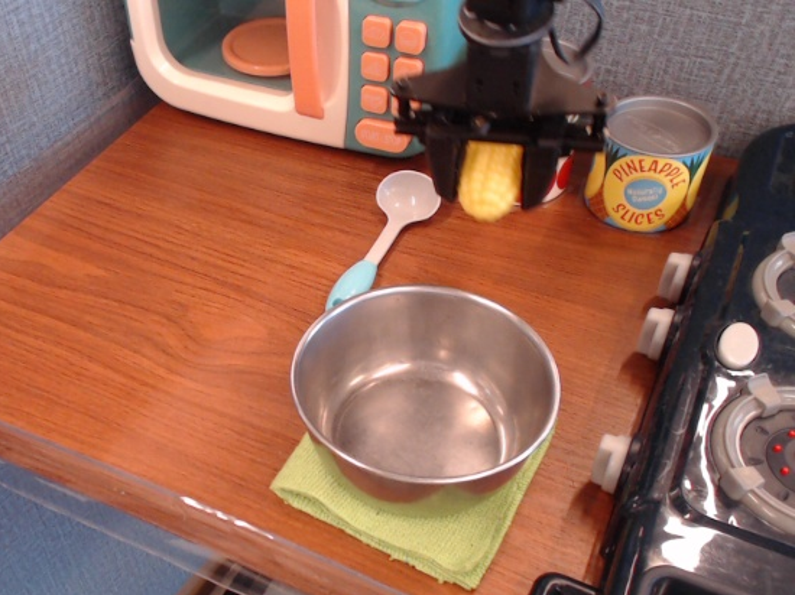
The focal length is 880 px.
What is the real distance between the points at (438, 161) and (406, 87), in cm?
4.0
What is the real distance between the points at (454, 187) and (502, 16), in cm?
11.3
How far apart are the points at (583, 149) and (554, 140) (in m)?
0.02
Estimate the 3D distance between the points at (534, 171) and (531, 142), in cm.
1.4
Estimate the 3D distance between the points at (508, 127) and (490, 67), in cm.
4.5
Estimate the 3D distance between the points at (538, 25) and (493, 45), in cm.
2.1
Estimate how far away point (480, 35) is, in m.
0.36
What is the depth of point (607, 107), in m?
0.40
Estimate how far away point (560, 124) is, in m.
0.41
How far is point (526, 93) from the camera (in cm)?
39.0
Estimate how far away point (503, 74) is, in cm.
38.4
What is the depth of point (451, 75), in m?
0.42
